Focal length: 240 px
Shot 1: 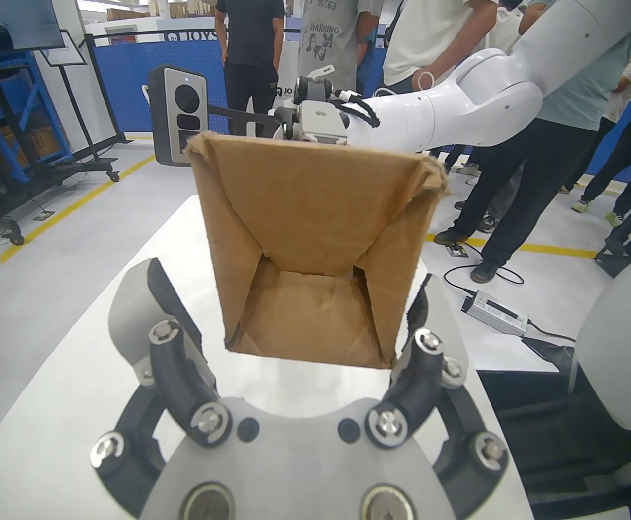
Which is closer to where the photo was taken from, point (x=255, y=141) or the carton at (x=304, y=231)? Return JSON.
{"result": "point (x=255, y=141)"}
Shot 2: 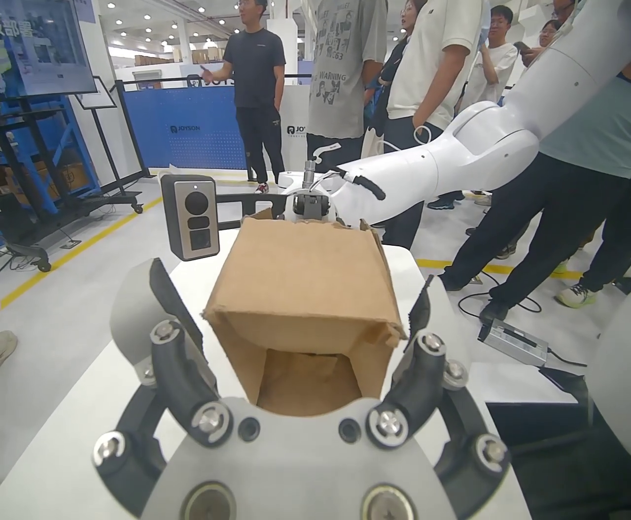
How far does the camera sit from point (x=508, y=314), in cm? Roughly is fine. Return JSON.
{"result_cm": 127}
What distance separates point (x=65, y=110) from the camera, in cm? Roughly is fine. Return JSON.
{"result_cm": 198}
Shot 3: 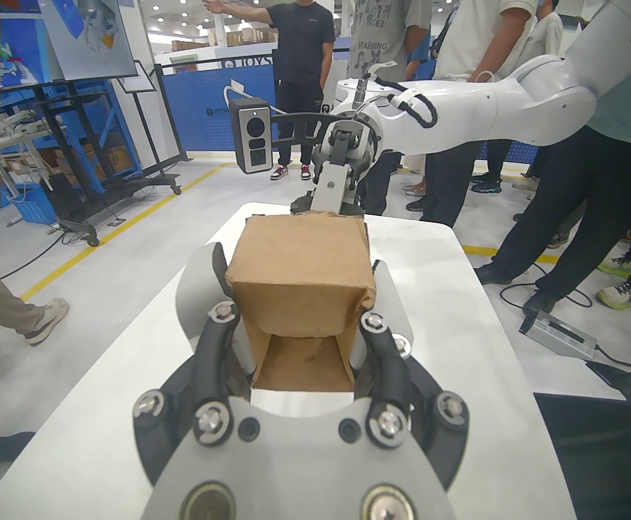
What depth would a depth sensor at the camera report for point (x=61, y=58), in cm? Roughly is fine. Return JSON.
{"result_cm": 134}
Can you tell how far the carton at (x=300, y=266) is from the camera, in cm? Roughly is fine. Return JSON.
{"result_cm": 10}
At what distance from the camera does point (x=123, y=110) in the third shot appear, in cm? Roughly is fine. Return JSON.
{"result_cm": 234}
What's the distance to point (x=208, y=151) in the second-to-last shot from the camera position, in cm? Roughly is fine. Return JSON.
{"result_cm": 292}
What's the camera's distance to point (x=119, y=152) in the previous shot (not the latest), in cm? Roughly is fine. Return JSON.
{"result_cm": 272}
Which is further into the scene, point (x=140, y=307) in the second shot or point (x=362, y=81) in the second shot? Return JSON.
{"result": "point (x=362, y=81) in the second shot"}
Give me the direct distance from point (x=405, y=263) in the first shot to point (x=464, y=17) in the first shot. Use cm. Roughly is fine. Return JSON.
{"result_cm": 120}
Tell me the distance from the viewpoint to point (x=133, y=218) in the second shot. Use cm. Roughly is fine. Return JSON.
{"result_cm": 213}
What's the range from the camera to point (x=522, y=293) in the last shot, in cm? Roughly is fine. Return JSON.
{"result_cm": 121}
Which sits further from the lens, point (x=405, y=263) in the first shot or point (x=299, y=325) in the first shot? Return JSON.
{"result": "point (x=299, y=325) in the first shot"}
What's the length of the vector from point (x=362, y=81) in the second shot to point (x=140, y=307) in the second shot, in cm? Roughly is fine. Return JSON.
{"result_cm": 146}
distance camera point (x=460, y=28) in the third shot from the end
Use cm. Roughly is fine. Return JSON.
{"result_cm": 75}
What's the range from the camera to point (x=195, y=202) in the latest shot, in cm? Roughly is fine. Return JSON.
{"result_cm": 220}
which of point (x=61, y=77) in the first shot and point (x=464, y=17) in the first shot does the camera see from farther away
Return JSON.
{"result": "point (x=61, y=77) in the first shot"}
